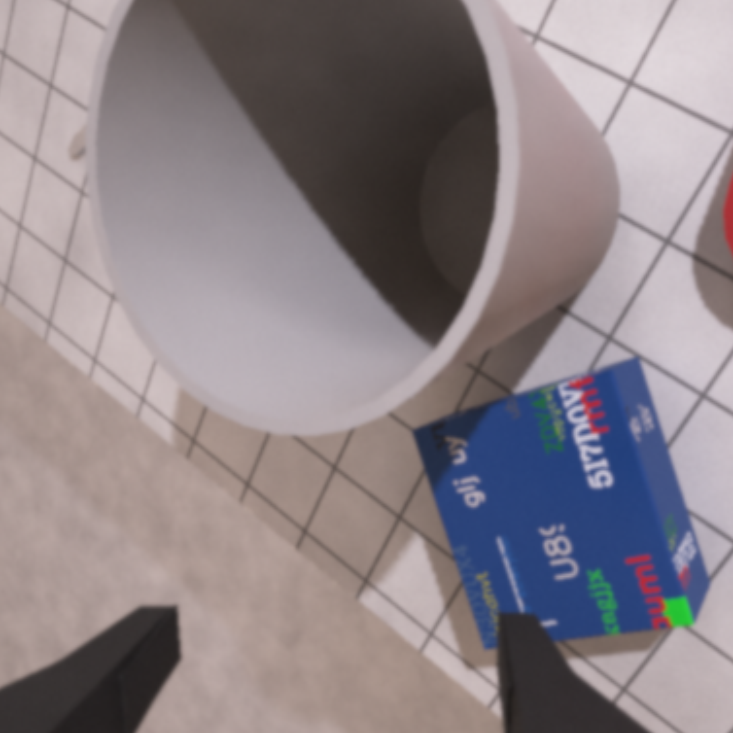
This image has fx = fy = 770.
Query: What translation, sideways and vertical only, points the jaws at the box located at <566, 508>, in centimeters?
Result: Right: 5.4 cm, up: 0.7 cm.
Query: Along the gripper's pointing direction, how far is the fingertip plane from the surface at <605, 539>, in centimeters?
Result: 5.4 cm.
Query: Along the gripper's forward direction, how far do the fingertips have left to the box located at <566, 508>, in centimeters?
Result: 5.8 cm.
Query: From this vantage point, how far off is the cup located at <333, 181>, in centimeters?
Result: 20.5 cm.
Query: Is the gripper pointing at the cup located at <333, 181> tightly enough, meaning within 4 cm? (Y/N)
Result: N.
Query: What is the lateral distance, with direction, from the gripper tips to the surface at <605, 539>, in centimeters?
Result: Right: 6.3 cm.
